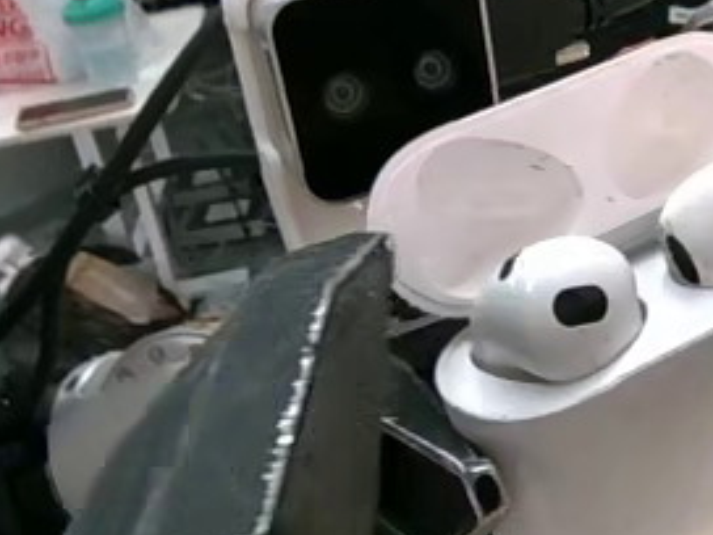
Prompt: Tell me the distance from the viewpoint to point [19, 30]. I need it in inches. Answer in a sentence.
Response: Looking through the camera, point [19, 30] is about 58.1 in away.

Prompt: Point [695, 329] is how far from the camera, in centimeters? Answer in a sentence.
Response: From the viewpoint of this photo, point [695, 329] is 12.6 cm away.

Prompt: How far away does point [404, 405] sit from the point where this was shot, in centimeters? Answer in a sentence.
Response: From the viewpoint of this photo, point [404, 405] is 14.6 cm away.

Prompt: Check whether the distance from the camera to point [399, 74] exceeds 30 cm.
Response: No.

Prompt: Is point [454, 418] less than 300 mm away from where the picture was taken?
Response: Yes.

